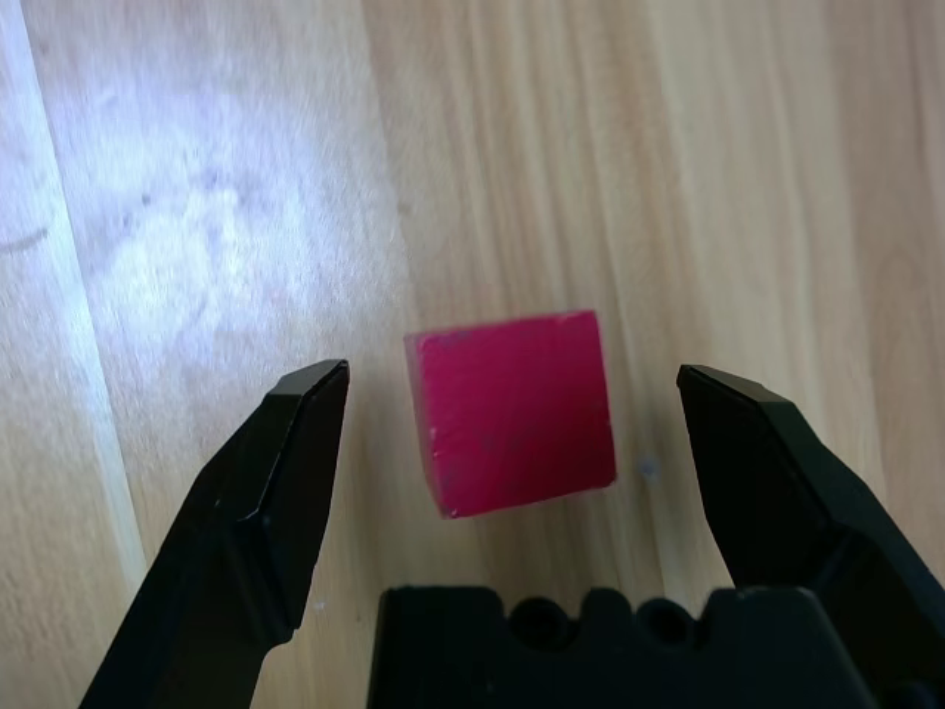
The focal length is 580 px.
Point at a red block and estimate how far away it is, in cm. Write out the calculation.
Pixel: (513, 412)
Edges: (500, 322), (526, 503)
Span in pixels = sqrt((526 - 500)^2 + (503 - 322)^2) = 183 px
Actual span: about 3.8 cm
Distance = focal length * actual span / span in pixels = 580 * 3.8 / 183 = 12.0 cm
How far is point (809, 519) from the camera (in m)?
0.083
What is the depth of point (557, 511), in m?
0.169
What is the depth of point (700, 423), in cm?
12.0
